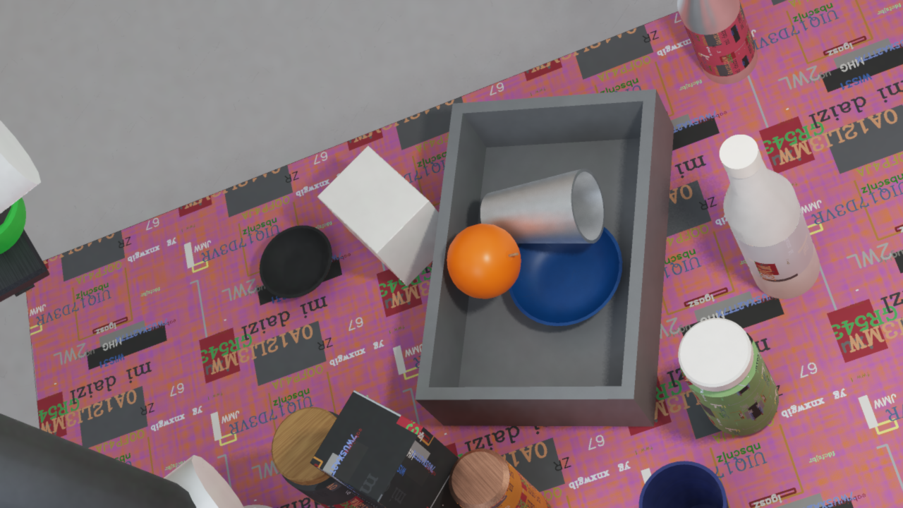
Input: From this vantage point, how far off is the box at (386, 458)? Roughly is fine. Reply in plain English.
Output: Around 1.3m.
Input: Out of the cup at (549, 209) and the spot at (609, 7), which one is the farther away? Reply in plain English.
Output: My answer is the spot at (609, 7).
Input: Measure how far the cup at (549, 209) and the bowl at (295, 262) are from each other. Roughly is fine. Reply in plain English.
Output: 0.3m or so.
